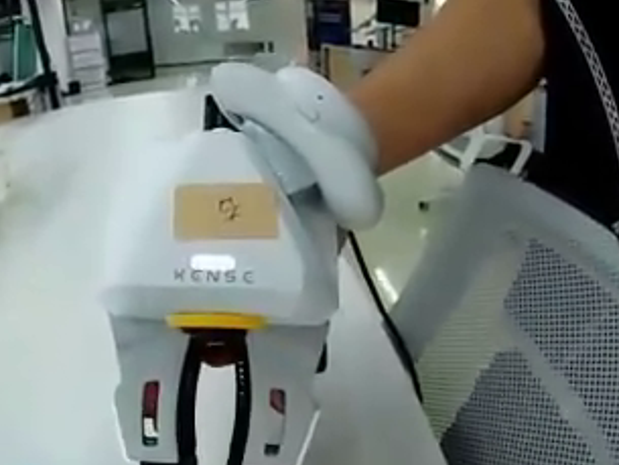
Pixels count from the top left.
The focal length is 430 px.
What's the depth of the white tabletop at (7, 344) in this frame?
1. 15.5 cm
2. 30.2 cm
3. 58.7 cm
2.
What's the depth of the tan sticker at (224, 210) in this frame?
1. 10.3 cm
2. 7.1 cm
1.
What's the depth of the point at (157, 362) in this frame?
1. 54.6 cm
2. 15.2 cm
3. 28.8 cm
2.
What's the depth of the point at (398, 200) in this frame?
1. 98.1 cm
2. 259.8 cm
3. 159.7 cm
2.
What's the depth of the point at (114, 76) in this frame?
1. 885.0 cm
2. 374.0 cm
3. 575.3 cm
3.
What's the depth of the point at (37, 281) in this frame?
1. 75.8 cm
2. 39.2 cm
2.
